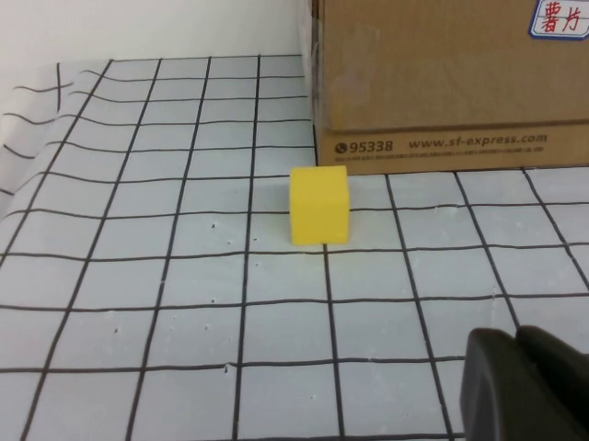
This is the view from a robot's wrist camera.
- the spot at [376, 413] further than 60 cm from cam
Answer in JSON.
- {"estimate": false}
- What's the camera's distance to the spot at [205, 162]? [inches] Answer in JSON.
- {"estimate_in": 17}
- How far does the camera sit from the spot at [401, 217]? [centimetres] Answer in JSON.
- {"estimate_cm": 37}
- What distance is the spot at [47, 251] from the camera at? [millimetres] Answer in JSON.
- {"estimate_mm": 353}
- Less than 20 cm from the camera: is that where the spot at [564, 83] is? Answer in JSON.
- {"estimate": false}
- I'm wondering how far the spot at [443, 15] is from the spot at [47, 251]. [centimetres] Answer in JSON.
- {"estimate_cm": 28}
